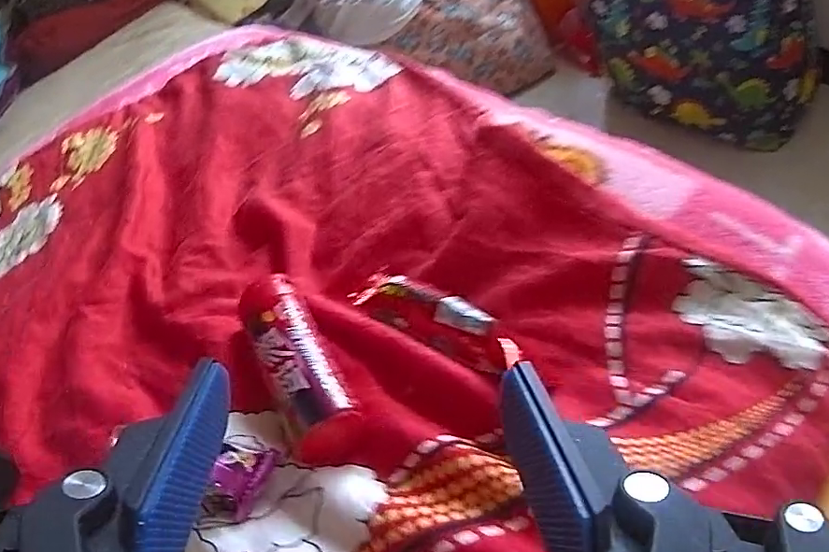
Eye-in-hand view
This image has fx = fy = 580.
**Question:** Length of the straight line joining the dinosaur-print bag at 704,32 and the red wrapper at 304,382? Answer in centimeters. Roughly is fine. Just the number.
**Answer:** 100

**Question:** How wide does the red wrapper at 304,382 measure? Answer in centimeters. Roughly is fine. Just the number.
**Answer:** 3

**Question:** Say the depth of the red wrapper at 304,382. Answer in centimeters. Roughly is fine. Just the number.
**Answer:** 22

